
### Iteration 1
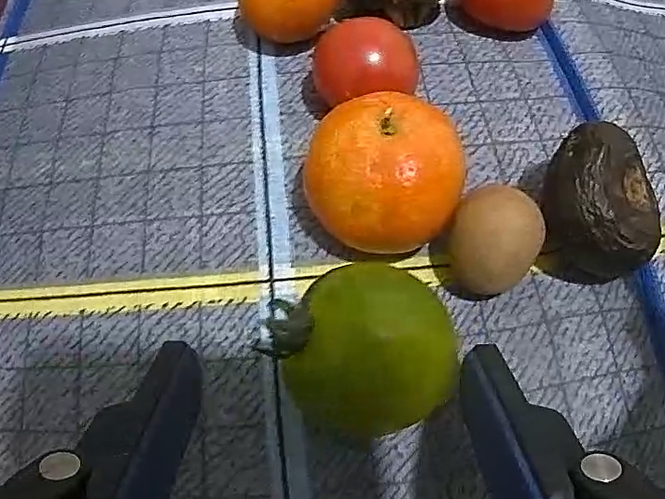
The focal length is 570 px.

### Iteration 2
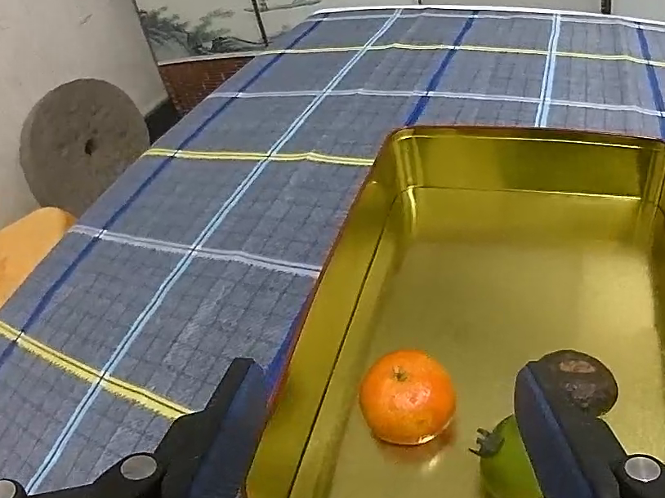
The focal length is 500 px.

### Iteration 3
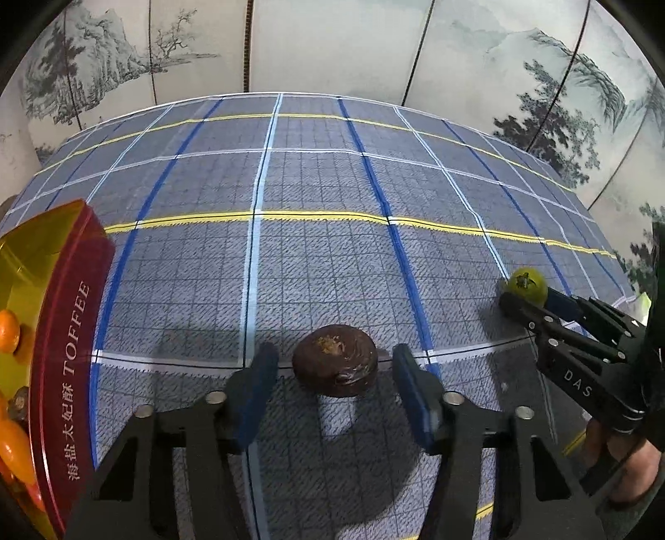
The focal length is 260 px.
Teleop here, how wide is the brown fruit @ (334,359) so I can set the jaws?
About 39 millimeters across.

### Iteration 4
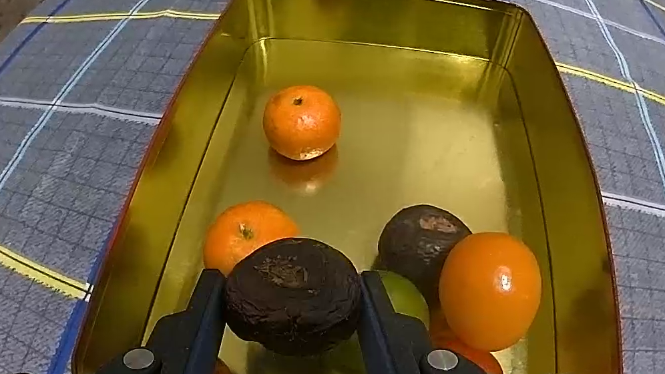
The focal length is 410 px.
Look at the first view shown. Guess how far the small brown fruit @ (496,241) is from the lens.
129 millimeters.
